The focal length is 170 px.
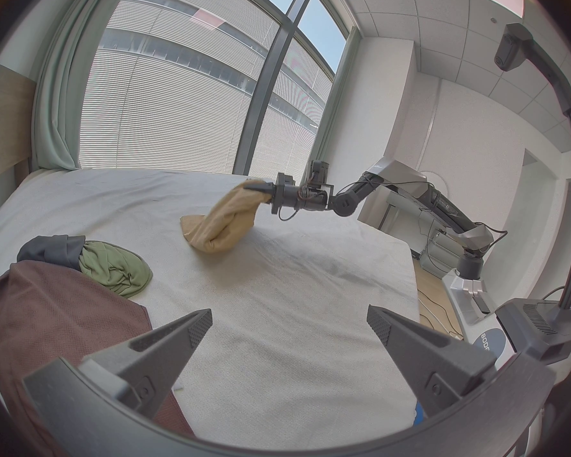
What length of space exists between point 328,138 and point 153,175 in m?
1.980

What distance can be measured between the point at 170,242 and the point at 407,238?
9.745 feet

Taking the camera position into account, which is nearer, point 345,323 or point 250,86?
point 345,323

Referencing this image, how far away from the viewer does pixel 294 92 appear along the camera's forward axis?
4.799 feet

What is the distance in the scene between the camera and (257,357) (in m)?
0.193

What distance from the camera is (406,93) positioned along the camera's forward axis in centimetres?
151.3

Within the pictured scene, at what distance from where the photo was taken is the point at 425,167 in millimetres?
1995

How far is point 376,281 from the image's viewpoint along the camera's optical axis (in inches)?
18.48

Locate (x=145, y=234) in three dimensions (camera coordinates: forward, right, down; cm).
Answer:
(32.5, -33.4, 1.5)

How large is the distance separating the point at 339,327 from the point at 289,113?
1.923 metres

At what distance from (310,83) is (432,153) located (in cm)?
206.1

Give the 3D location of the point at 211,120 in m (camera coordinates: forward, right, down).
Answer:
(1.122, -0.591, -0.867)

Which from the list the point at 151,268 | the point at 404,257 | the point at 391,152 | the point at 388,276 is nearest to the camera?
the point at 151,268

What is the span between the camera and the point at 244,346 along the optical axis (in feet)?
0.663

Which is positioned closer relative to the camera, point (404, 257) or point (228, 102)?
point (404, 257)

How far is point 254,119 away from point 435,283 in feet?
9.137

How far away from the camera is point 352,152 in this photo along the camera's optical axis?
6.288 feet

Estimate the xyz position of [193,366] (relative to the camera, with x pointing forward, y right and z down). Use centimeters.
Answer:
(15.3, -11.4, 17.2)

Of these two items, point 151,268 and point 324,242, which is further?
point 324,242

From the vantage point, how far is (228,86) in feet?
3.491

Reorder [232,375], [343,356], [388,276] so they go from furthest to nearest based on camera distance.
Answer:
[388,276], [343,356], [232,375]

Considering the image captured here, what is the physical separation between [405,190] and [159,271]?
554 millimetres

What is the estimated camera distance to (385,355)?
23.1cm
